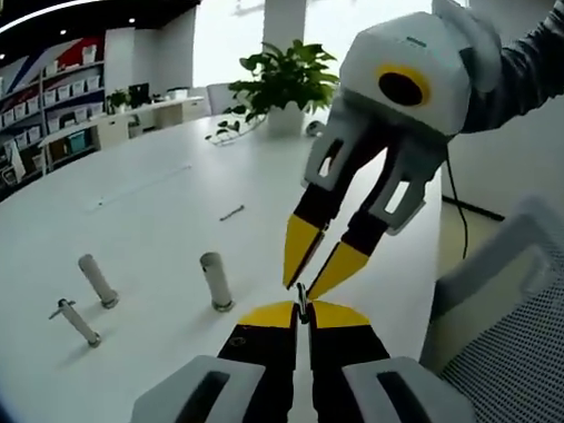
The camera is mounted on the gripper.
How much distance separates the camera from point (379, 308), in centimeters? Approximately 21.9cm
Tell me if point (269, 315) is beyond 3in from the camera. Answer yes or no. Yes
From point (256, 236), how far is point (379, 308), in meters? Approximately 0.190m
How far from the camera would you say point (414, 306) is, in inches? Approximately 8.4in
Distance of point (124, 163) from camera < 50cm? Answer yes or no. No
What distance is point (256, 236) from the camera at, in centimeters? Approximately 32.9cm
